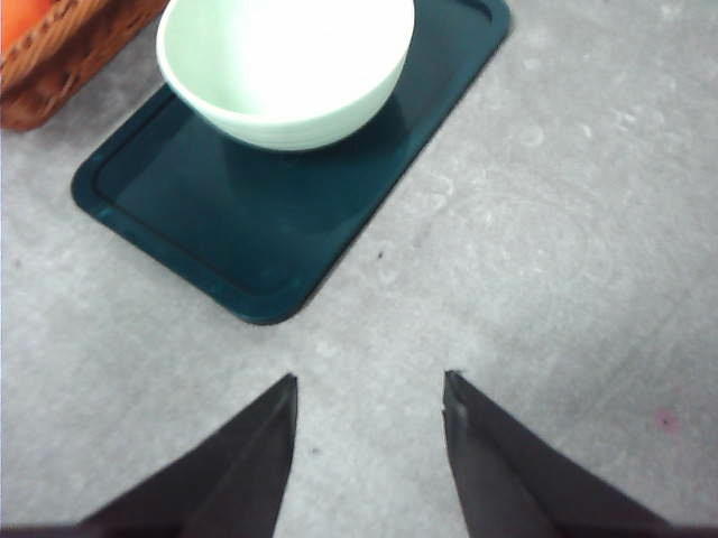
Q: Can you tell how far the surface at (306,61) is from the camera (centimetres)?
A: 31.9 cm
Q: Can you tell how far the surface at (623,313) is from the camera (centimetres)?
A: 25.7 cm
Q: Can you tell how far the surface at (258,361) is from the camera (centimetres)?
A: 25.8 cm
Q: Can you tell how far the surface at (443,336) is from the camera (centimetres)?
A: 25.8 cm
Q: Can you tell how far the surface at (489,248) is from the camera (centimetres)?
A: 27.5 cm
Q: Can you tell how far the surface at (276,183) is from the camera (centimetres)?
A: 29.6 cm
